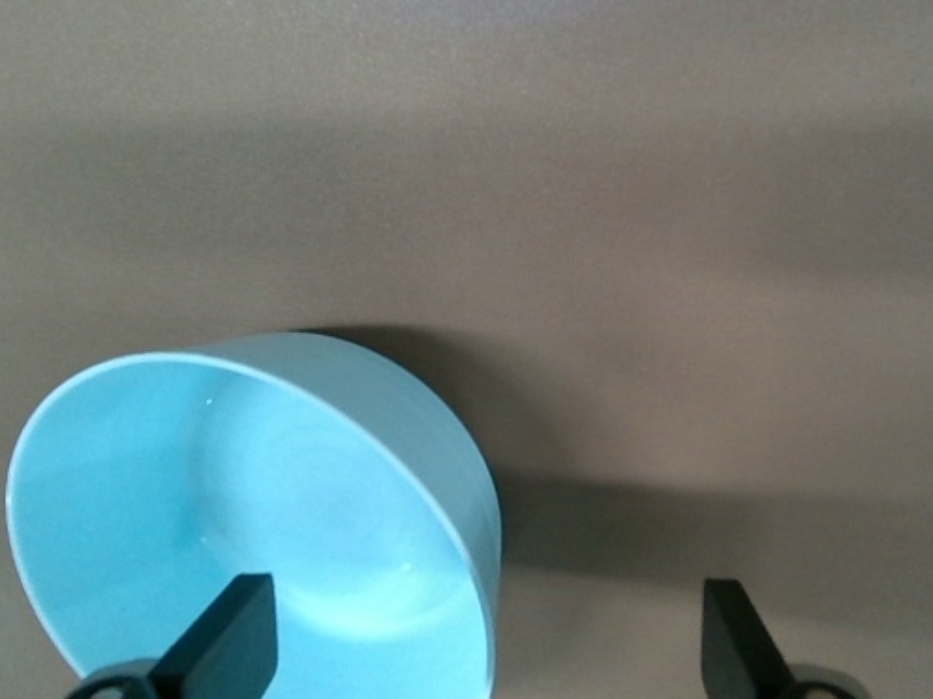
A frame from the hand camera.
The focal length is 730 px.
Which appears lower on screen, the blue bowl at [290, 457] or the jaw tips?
the jaw tips
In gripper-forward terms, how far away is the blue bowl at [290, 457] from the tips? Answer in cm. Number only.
3.6
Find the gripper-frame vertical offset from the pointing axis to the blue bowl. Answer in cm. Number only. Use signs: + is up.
+2.1
